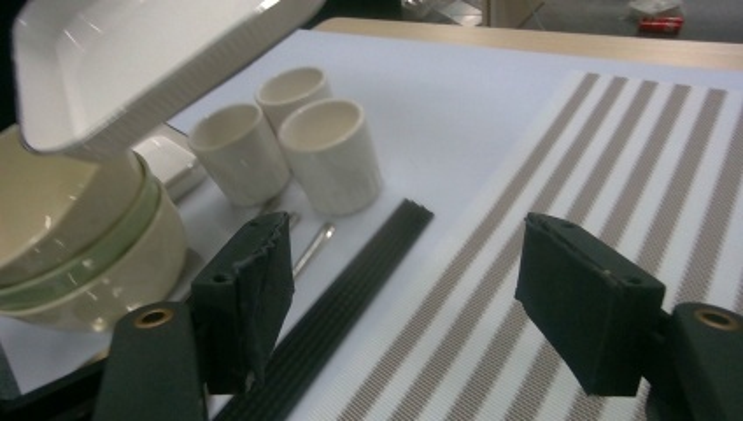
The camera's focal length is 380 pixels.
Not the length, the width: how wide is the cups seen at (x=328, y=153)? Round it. Approx. 6 centimetres.
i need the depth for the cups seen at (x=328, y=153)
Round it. Approx. 25 centimetres.
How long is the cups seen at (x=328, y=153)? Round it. Approx. 9 centimetres.
